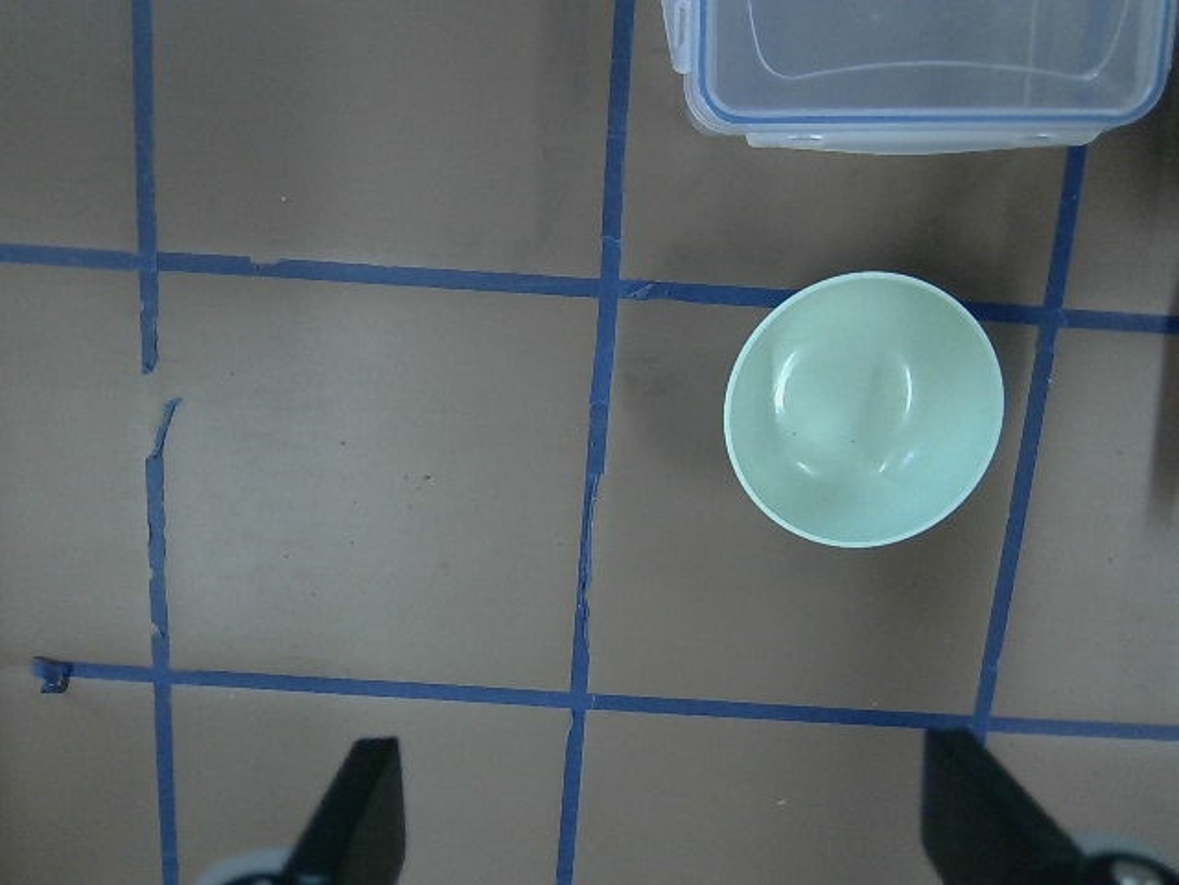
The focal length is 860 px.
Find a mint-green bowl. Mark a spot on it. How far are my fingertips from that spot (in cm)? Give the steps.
Where the fingertips would meet: pixel (656, 751), depth ≈ 16.0 cm
Mint-green bowl: pixel (866, 388), depth ≈ 46.3 cm
Forward = object depth - fingertip depth = 46.3 - 16.0 = 30.3 cm
Right of the fingertips ≈ 13.6 cm
Down from the fingertips ≈ -8.7 cm
Straight-line distance = sqrt(forward^2 + right^2 + down^2) = sqrt(30.3^2 + 13.6^2 + (-8.7)^2) = 34.3 cm
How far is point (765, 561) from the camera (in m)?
0.489
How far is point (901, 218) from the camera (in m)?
0.451
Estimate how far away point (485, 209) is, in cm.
45.0
